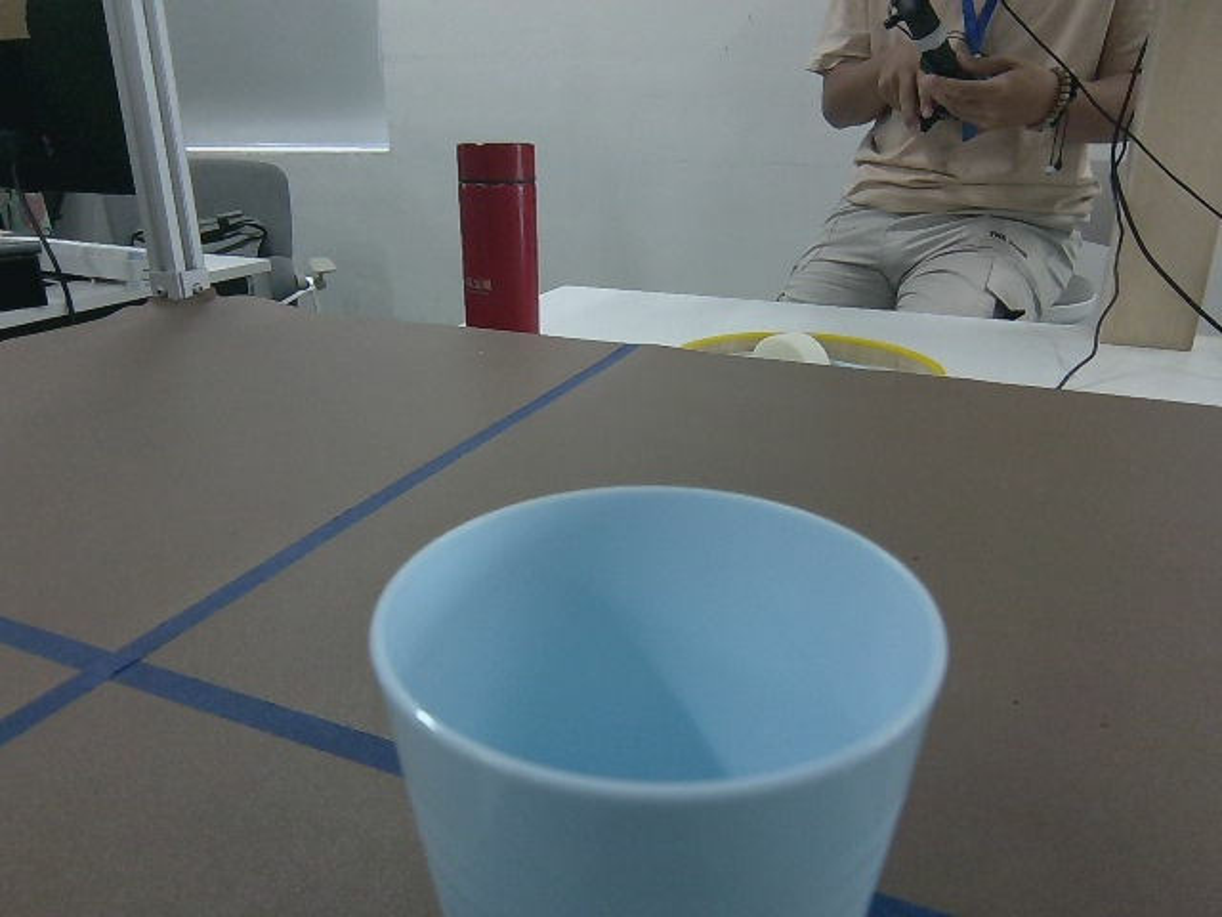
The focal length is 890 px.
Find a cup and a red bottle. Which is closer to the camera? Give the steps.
Cup: pixel (659, 690), depth ≈ 16.5 cm
Red bottle: pixel (499, 234), depth ≈ 72.1 cm
Compare the depths: 16.5 < 72.1
Answer: cup
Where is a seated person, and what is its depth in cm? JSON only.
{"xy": [965, 172], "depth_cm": 131.7}
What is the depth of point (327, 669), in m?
0.256
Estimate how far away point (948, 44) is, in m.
1.199
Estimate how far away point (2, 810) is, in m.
0.205
